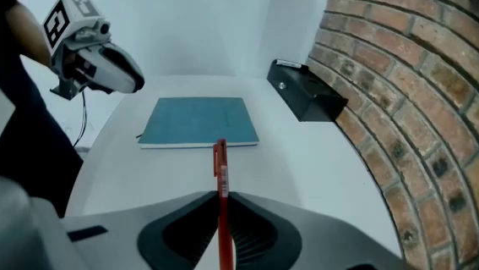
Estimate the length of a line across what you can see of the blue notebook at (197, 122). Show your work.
Real size ≈ 21.2 cm
Edge pixels: (147, 122), (251, 122)
Size in pixels = 251 - 147 = 104 px
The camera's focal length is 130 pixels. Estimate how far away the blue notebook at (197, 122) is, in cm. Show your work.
Distance from the camera = focal length × real size / size in pixels = 130 × 21.2 / 104 = 26.5 cm
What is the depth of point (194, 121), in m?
0.247
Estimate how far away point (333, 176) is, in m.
0.195
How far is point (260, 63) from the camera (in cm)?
43.6
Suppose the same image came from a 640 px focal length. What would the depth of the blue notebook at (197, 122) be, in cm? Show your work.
Distance from the camera = focal length × real size / size in pixels = 640 × 21.2 / 104 = 130.5 cm
